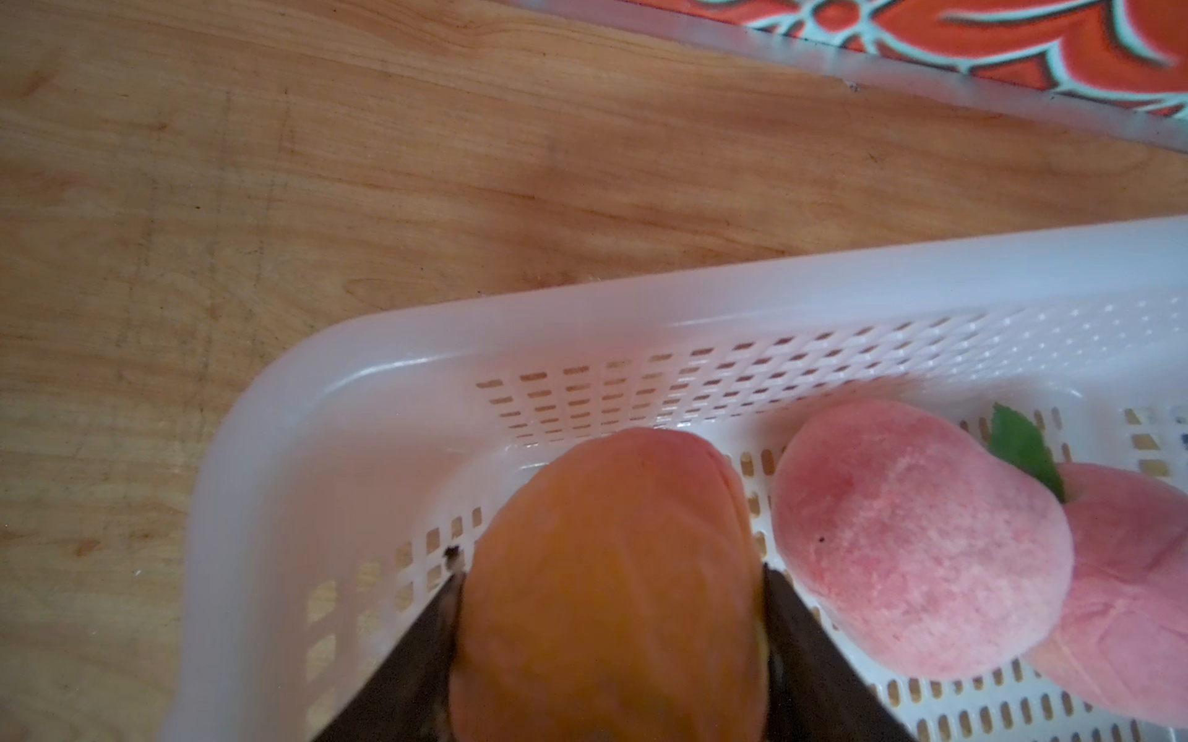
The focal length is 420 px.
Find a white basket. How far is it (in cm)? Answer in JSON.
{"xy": [1045, 320], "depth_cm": 11.5}
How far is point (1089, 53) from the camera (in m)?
0.219
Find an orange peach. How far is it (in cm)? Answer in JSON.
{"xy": [596, 647], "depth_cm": 6.9}
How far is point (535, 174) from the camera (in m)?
0.203
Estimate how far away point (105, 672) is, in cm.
16.3
